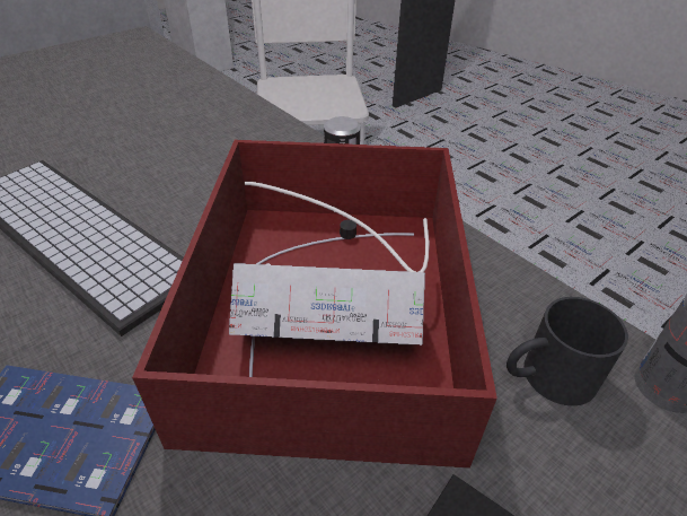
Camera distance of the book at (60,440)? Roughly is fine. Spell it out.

forty-nine centimetres

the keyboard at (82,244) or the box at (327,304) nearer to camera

the box

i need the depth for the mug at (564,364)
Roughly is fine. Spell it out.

fifty-one centimetres

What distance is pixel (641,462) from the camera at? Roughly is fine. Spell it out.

fifty centimetres

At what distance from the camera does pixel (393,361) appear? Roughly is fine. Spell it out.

fifty-eight centimetres

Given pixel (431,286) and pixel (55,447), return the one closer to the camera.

pixel (55,447)

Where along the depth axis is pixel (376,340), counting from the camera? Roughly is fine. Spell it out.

fifty-three centimetres

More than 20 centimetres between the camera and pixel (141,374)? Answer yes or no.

yes

